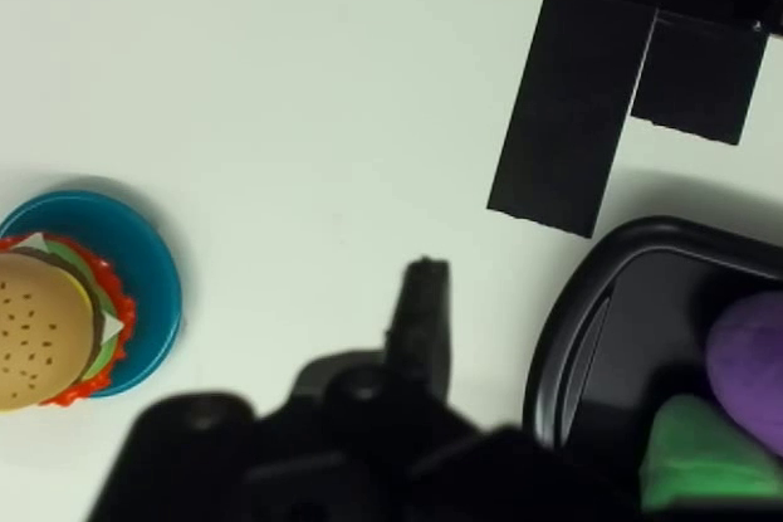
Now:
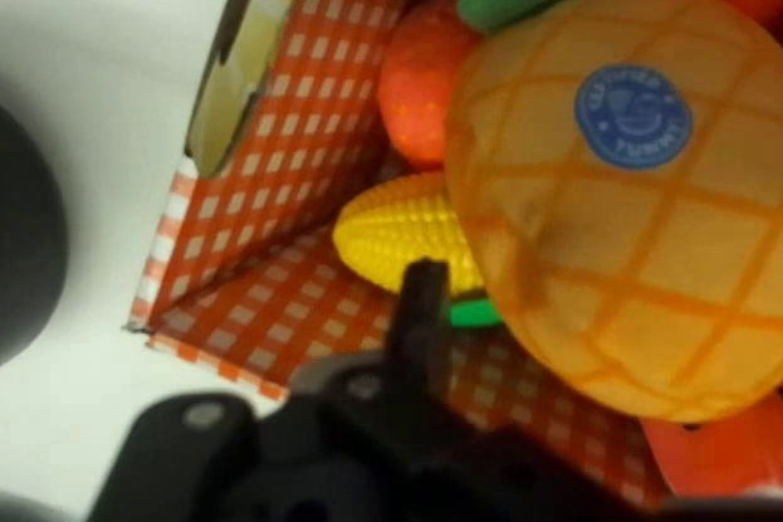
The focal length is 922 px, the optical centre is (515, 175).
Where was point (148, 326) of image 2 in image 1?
out of view
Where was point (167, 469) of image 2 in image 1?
on the gripper
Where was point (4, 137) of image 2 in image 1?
out of view
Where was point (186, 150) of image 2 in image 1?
out of view
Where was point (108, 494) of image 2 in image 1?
on the gripper
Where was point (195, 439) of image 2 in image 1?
on the gripper
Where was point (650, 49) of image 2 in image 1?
out of view
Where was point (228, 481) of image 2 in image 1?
on the gripper
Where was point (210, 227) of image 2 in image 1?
out of view
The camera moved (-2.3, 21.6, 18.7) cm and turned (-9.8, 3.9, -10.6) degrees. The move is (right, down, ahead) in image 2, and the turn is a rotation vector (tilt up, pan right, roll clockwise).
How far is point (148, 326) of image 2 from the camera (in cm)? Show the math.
Match in image 1: out of view, so can't triangulate
Depth by eye ≈ 20.8 cm
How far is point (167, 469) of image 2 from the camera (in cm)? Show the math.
Match in image 1: it moves with the camera, so can't triangulate
Depth by eye ≈ 9.9 cm
